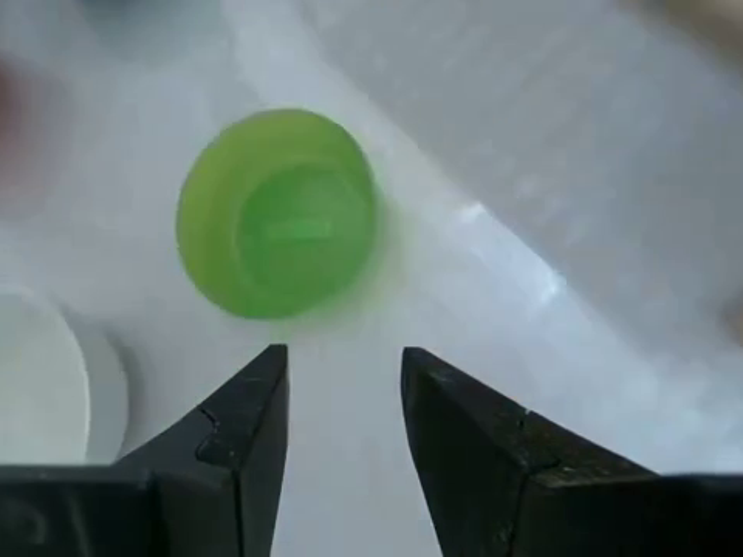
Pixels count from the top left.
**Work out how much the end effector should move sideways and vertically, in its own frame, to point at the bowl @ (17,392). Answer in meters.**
left: 0.222 m, then down: 0.154 m

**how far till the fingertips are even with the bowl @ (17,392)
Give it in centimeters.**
approx. 22.5 cm

